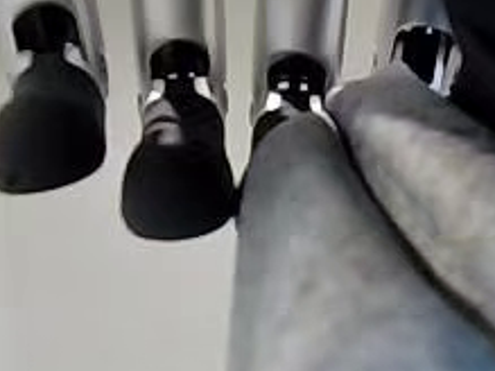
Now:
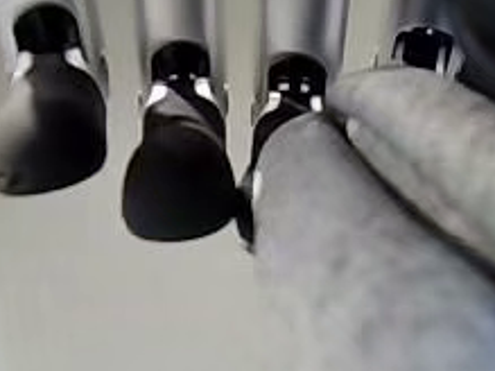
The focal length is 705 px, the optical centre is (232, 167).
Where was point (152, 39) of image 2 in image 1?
on the gripper
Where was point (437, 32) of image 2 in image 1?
on the gripper
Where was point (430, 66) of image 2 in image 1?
on the gripper
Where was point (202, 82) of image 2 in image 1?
on the gripper
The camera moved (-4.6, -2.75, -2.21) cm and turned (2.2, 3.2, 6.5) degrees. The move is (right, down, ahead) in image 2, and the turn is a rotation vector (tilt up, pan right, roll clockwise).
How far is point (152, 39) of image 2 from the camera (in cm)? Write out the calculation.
In image 1: it moves with the camera, so can't triangulate
Depth by eye ≈ 15.8 cm
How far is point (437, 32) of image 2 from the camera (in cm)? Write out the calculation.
In image 1: it moves with the camera, so can't triangulate
Depth by eye ≈ 12.2 cm
